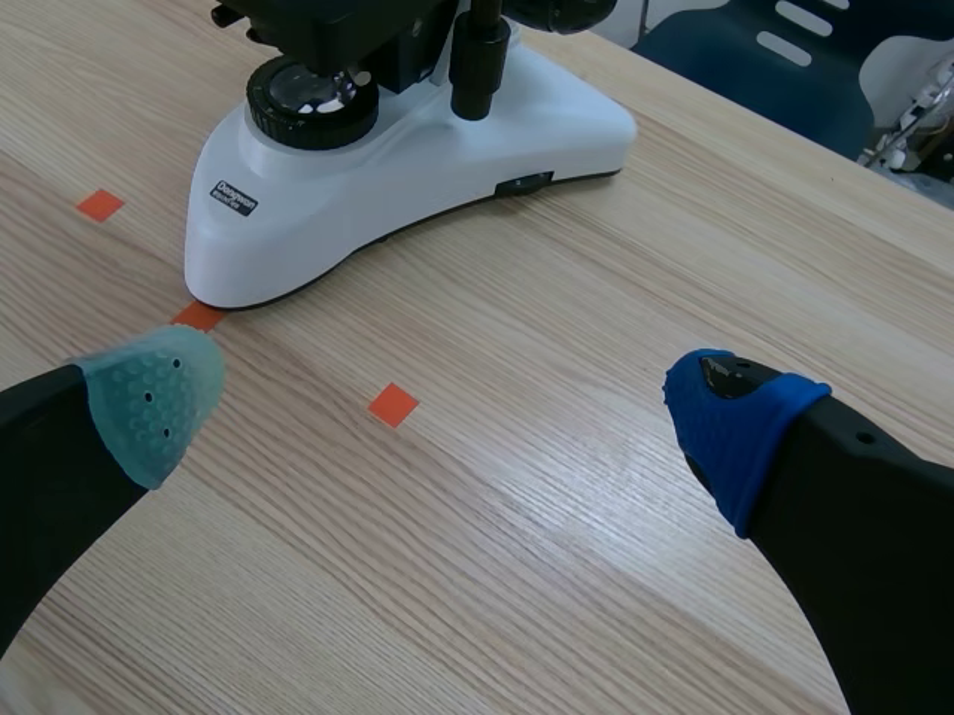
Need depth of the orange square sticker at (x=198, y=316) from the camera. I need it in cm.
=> 31.5 cm
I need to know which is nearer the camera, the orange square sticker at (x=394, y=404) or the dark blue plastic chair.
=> The orange square sticker
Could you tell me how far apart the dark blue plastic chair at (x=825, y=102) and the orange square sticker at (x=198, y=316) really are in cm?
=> 110.2 cm
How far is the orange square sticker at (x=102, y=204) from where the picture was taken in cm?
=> 34.3 cm
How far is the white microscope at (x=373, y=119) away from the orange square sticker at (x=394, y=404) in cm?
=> 14.6 cm
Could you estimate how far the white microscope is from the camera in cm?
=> 29.6 cm
